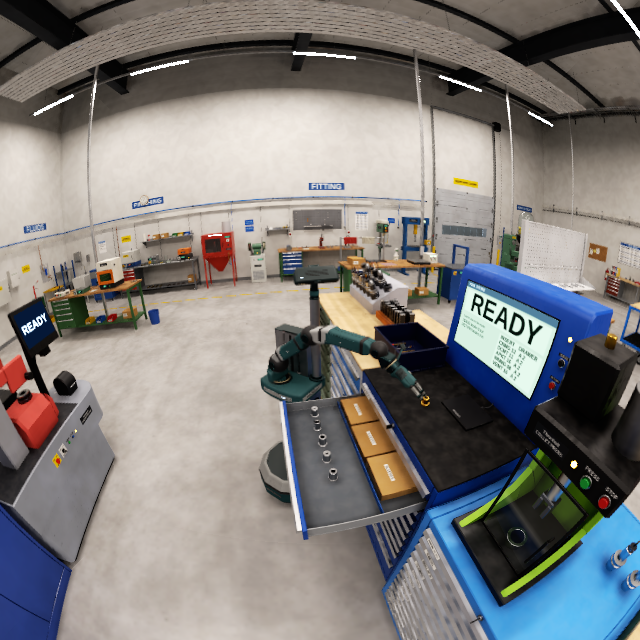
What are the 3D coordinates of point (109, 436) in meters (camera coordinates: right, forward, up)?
(-2.208, 2.245, -1.222)

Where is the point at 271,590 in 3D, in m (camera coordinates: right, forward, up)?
(-0.289, 1.138, -1.614)

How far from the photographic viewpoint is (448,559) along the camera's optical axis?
0.569 m

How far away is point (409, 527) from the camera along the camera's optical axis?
87.4 cm

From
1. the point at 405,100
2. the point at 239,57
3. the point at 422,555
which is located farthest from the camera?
the point at 405,100

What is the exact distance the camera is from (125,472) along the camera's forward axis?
1.870m

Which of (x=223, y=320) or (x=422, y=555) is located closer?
(x=422, y=555)

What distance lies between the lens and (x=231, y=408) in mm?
2865

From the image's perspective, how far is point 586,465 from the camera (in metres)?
0.331

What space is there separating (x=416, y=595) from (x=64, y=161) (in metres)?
11.977

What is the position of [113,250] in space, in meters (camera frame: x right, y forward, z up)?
(-6.577, 7.240, 2.214)

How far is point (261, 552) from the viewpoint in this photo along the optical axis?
1.397 m

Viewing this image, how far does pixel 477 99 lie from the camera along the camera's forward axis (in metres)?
7.388

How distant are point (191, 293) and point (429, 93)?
33.503ft

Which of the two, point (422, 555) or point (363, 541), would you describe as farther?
point (363, 541)

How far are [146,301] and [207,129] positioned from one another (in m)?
5.278

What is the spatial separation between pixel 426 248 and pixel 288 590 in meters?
9.222

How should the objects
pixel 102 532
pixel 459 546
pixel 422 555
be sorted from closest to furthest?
pixel 459 546 < pixel 422 555 < pixel 102 532

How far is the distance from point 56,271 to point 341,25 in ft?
33.974

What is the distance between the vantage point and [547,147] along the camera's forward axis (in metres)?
8.200

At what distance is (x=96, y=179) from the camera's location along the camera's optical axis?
6.277 m

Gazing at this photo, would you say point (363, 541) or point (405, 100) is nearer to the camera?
point (363, 541)

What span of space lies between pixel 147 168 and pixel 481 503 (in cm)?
970.8
